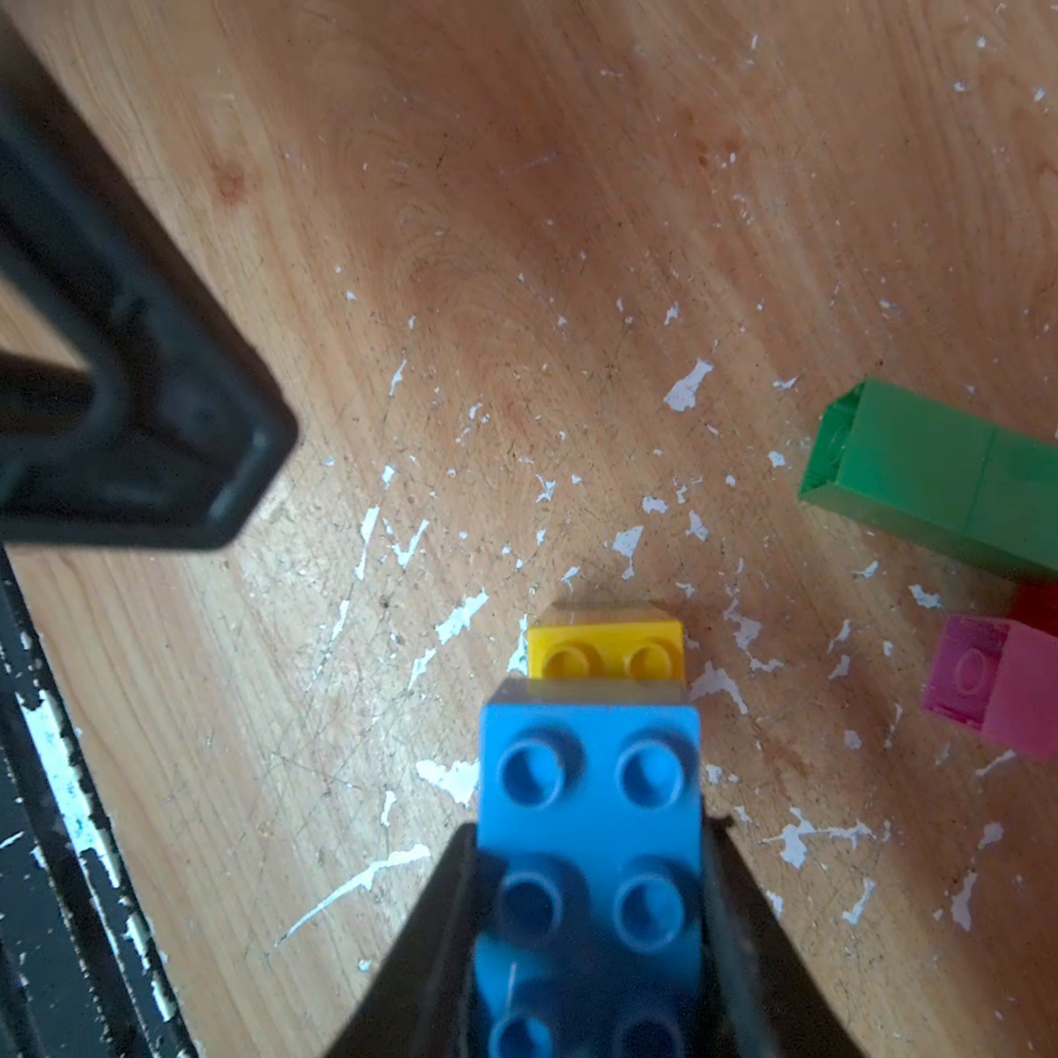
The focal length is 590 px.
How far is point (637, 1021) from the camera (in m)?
0.08
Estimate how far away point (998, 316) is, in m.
0.20
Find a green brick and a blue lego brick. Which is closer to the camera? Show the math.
Green brick: pixel (1045, 504), depth ≈ 16.7 cm
Blue lego brick: pixel (586, 953), depth ≈ 8.0 cm
Comparison: 8.0 < 16.7
Closer: blue lego brick
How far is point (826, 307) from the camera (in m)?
0.20
